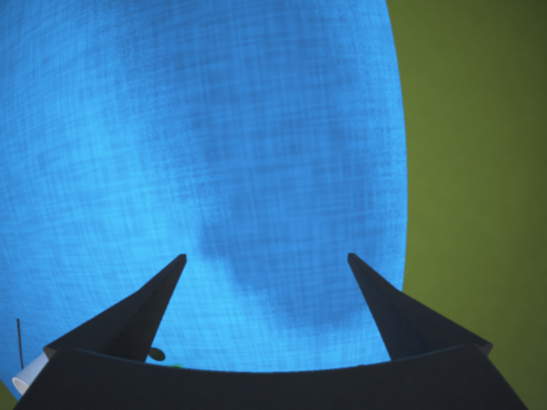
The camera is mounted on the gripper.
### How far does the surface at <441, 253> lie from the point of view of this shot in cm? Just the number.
105.5

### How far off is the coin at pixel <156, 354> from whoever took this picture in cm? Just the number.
28.0

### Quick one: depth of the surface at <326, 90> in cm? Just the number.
20.7

